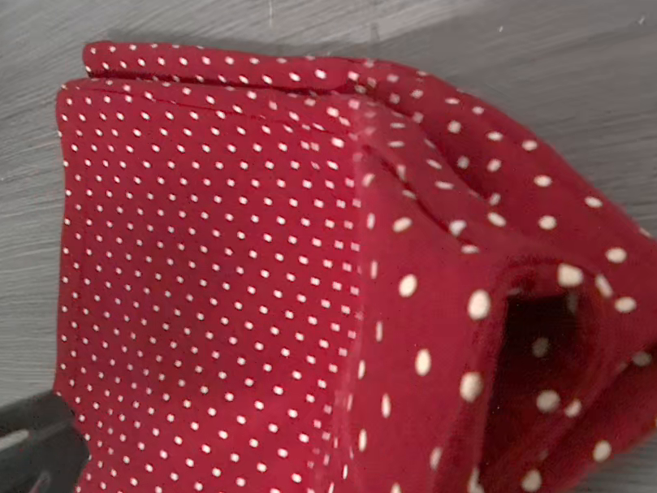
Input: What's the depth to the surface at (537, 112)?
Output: The surface at (537, 112) sits 20.3cm from the camera.
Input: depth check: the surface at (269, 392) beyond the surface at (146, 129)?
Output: no
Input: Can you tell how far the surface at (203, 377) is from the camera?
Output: The camera sees the surface at (203, 377) at a depth of 29.0cm.
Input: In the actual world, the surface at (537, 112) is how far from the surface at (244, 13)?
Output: Measured point to point, the surface at (537, 112) and the surface at (244, 13) are 17.3cm apart.
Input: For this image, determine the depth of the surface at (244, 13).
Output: The distance between the lens and the surface at (244, 13) is 30.5cm.
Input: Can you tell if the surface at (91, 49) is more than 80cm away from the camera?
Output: no
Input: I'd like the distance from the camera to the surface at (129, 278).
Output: The camera sees the surface at (129, 278) at a depth of 33.0cm.
